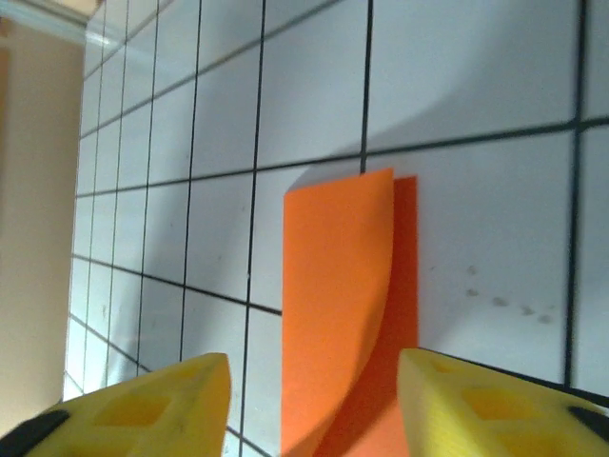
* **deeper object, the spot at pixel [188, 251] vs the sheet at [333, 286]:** spot at pixel [188, 251]
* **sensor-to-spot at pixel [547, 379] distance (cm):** 14
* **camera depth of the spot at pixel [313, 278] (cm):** 23
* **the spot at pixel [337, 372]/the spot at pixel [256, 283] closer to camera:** spot at pixel [337, 372]
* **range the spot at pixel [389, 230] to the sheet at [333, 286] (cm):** 5
